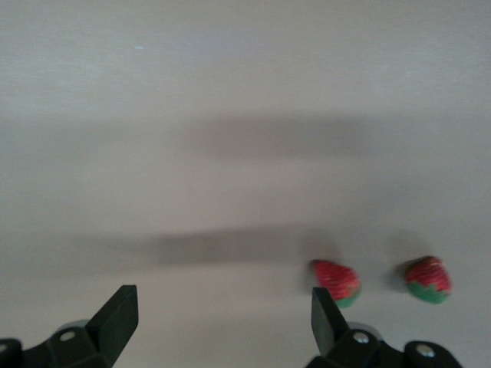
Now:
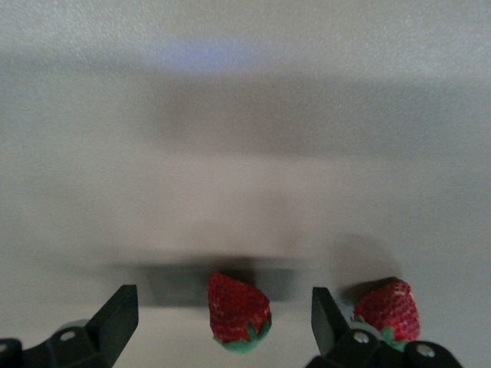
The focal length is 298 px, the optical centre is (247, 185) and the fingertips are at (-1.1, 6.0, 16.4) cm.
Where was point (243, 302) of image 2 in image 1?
[343, 275]
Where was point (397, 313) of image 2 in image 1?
[436, 275]
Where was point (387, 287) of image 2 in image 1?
[425, 262]
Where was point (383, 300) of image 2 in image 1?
[425, 268]
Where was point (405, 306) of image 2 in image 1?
[440, 270]
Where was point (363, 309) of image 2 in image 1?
[412, 276]
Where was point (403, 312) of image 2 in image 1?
[439, 274]
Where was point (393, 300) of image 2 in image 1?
[431, 268]
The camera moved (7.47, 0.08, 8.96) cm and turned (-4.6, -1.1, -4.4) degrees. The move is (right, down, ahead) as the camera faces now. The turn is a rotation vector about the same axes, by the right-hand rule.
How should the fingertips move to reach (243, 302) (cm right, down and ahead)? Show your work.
Match in image 1: (343, 275)
Lens distortion: small
With the camera's turn undone = (343, 275) rotated by (4.6, 1.1, 4.4) degrees = (341, 257)
Disparity in x = 341 − 243 = 98 px
Pixels from centre = 341 − 247 = 94 px
Depth = (focal length × move right − pixels from centre × move ahead) / disparity = (298 × 7.47 − 94 × 8.96) / 98 = (2226.06 − 842.24) / 98 = 1383.82 / 98 = 14.1 cm
Right of the camera = (x − centre x) × depth / focal length = (243 − 247) × 14.1 / 298 = -0.2 cm
Down from the camera = (y − centre y) × depth / focal length = (302 − 185) × 14.1 / 298 = 5.5 cm
Offset = (right, down, depth) − fingertips = (-0.2, 5.5, 14.1) − (-1.1, 6.0, 16.4) = (0.9, -0.5, -2.3) cm
Is that point where the fingertips would close? yes
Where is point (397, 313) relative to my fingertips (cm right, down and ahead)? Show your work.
Match in image 1: (436, 275)
Lens distortion: small
With the camera's turn undone = (436, 275) rotated by (4.6, 1.1, 4.4) degrees = (433, 265)
Disparity in y = 265 − 313 = -48 px
Pixels from centre = 265 − 185 = 80 px
Depth = (focal length × move down − pixels from centre × move ahead) / disparity = (298 × 0.08 − 80 × 8.96) / (-48) = (23.84 − 716.8) / (-48) = -692.96 / (-48) = 14.4 cm
Right of the camera ≈ 7.4 cm
Down from the camera ≈ 6.3 cm
Offset = (right, down, depth) − fingertips = (7.4, 6.3, 14.4) − (-1.1, 6.0, 16.4) = (8.5, 0.3, -2.0) cm
Is that point where the fingertips would close? no
